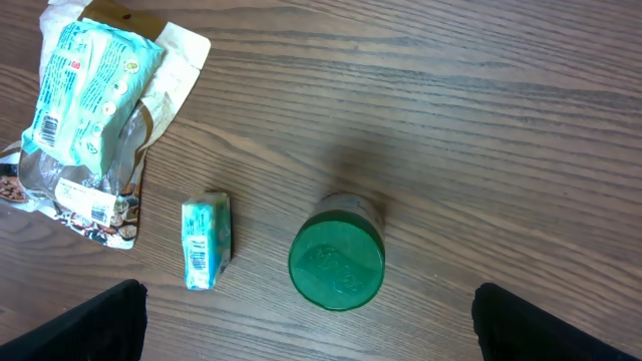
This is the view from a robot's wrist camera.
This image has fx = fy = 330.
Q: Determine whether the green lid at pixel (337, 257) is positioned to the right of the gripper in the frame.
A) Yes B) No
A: A
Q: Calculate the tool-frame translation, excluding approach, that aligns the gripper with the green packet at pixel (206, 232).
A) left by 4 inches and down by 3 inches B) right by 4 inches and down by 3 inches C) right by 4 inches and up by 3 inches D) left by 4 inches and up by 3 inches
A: A
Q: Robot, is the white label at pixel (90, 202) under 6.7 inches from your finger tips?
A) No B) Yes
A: A
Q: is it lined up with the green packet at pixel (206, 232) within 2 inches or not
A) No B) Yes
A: A
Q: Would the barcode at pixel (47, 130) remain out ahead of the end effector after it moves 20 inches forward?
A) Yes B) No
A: B
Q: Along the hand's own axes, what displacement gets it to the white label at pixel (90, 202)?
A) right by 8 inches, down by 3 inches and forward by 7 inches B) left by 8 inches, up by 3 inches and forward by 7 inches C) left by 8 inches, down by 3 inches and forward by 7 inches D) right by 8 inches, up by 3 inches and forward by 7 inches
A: C
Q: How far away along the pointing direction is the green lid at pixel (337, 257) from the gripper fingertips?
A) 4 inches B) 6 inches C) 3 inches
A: A
